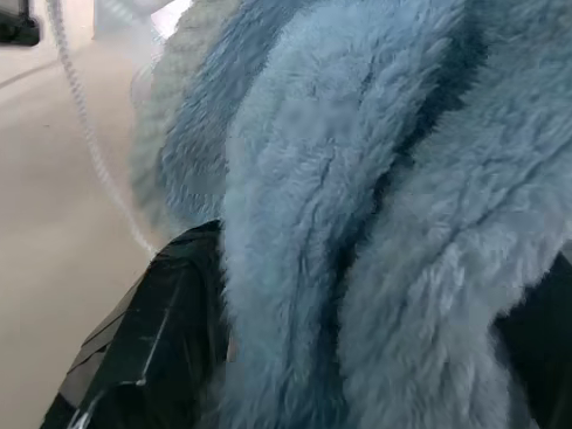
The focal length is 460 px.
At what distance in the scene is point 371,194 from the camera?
0.063 meters

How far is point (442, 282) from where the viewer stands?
0.058 metres

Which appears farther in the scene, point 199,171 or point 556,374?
point 199,171

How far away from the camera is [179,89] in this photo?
0.097 meters

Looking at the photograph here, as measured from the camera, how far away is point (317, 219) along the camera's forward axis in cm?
6.3

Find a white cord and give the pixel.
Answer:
[81, 110]

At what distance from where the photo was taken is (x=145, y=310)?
6.6 cm

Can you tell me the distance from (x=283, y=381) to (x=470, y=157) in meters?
0.041

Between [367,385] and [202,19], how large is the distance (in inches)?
2.89

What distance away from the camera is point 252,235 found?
6.8 cm

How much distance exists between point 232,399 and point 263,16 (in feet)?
0.218

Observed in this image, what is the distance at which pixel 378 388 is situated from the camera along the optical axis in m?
0.063

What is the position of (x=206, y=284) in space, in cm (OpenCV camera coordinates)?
(-1.2, 1.0, 7.1)

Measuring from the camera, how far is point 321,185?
0.062 meters

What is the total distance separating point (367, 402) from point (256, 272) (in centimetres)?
2.4

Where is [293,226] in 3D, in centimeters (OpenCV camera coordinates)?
(0.1, 0.2, 6.4)

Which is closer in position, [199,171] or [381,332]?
[381,332]
